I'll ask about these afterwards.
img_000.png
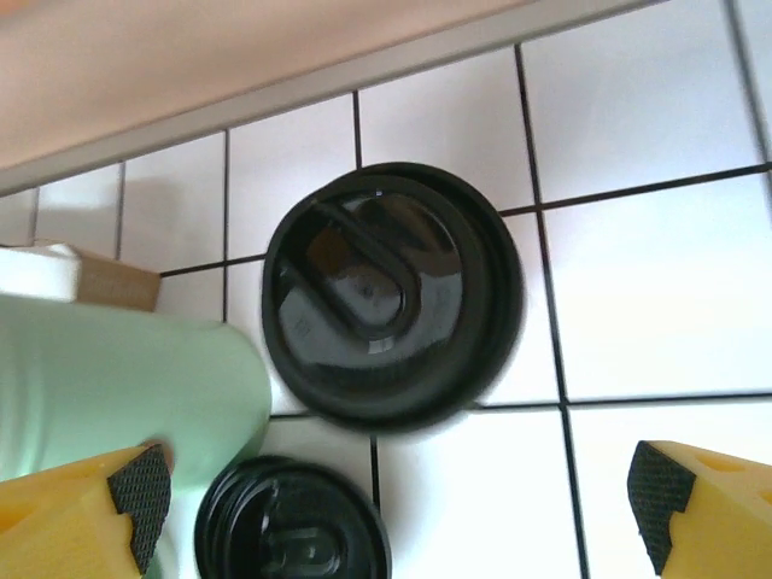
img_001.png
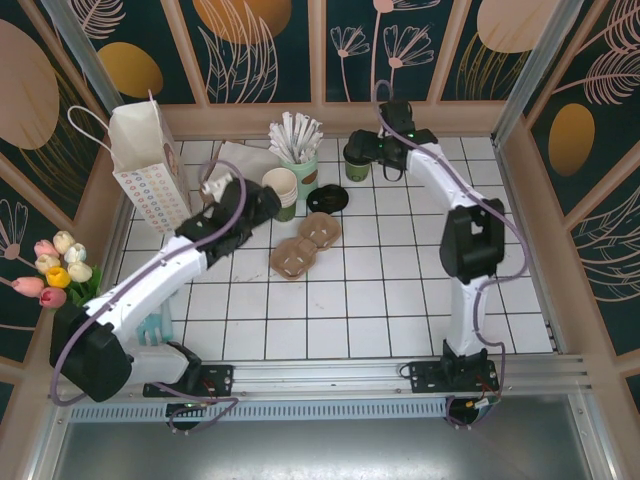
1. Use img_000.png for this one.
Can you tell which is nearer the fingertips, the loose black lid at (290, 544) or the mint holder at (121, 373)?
The mint holder.
